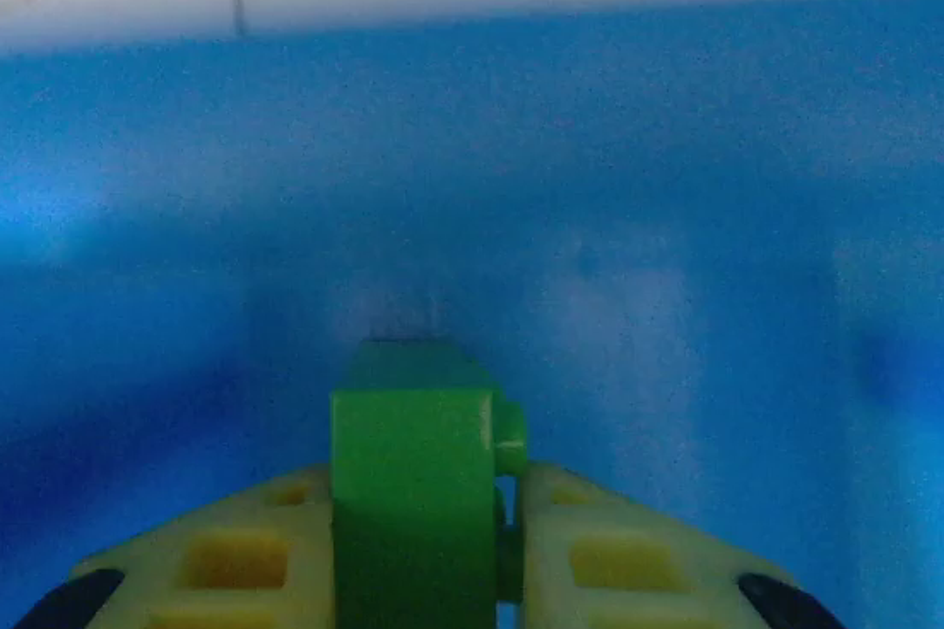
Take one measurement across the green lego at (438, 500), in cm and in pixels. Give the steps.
Actual size ≈ 1.8 cm
Endpoints: (334, 500), (495, 500)
Size in pixels = 495 − 334 = 161 px
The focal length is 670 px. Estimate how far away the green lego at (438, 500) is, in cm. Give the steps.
Depth = focal length × actual size / size in pixels = 670 × 1.8 / 161 = 7.5 cm
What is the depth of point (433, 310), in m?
0.14
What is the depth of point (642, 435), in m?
0.14
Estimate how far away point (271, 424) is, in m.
0.14
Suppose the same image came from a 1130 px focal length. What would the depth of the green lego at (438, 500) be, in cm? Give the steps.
Depth = focal length × actual size / size in pixels = 1130 × 1.8 / 161 = 12.6 cm
